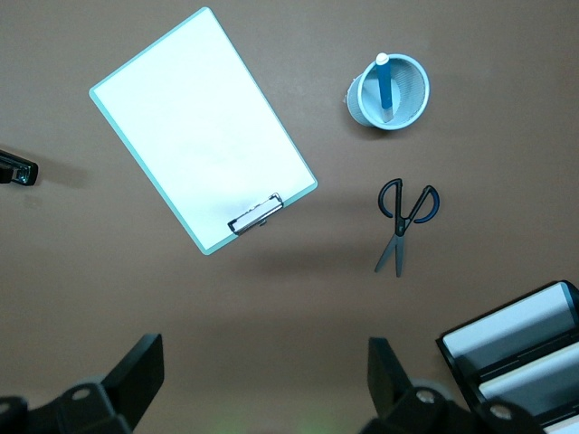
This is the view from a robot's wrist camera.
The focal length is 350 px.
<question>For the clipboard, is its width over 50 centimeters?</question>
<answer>No</answer>
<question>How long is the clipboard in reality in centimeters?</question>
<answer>30.9</answer>
